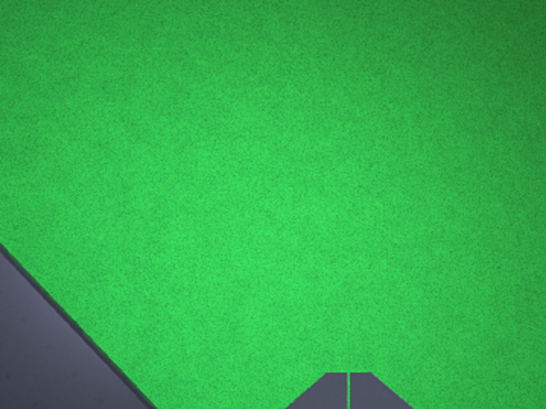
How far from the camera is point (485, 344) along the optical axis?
1.08 metres

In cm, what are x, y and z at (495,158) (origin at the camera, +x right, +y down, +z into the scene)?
(90.6, -19.0, 148.5)

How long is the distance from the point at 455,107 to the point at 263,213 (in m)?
0.98

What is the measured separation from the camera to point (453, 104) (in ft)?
5.30

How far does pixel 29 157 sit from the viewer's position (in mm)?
1275

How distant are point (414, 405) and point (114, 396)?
98.5 cm

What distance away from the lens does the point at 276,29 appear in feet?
5.54

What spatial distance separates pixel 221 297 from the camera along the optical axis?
1.11m

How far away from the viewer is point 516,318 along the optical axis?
3.728 ft

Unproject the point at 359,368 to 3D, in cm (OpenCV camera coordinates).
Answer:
(24.1, 45.6, 102.7)

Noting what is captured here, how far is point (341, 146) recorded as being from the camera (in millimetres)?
1423

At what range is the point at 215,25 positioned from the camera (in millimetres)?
1653

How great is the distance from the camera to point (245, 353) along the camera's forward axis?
103.2cm

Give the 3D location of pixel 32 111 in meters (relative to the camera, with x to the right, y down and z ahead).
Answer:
(-0.668, -0.255, 1.355)
